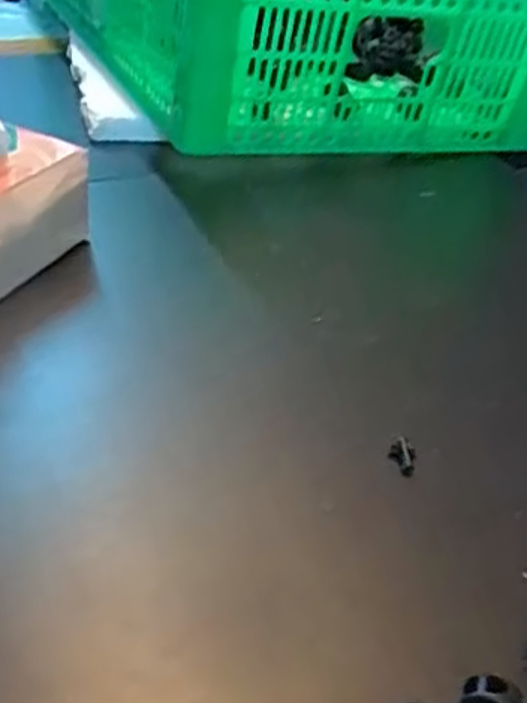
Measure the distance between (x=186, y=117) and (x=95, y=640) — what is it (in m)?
0.384

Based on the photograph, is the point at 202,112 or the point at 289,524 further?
the point at 202,112

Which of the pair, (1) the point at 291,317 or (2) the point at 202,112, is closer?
(1) the point at 291,317

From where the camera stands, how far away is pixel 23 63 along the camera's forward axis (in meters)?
0.755

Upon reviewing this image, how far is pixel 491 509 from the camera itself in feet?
1.088

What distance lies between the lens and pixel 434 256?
1.673 ft

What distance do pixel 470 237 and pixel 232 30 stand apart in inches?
7.34

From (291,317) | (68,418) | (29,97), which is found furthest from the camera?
(29,97)

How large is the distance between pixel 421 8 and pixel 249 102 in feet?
0.399

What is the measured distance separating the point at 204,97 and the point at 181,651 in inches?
15.12

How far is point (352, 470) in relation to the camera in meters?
0.343

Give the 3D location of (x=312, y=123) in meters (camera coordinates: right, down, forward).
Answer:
(0.030, -0.148, 0.588)

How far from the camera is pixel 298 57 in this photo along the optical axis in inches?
21.74

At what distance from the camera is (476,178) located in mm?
624

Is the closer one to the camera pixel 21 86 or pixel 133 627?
pixel 133 627

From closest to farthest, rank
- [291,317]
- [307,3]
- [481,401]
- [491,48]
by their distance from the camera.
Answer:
[481,401] → [291,317] → [307,3] → [491,48]

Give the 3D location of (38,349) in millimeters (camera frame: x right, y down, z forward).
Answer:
(-107, -1, 394)

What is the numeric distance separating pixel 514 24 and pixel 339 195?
0.162 metres

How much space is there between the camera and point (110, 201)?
0.515m

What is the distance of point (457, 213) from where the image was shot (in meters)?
0.562

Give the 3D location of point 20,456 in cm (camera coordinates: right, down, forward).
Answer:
(-9.7, 4.2, 32.4)

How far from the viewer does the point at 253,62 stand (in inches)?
21.30

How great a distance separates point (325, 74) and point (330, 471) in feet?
1.048
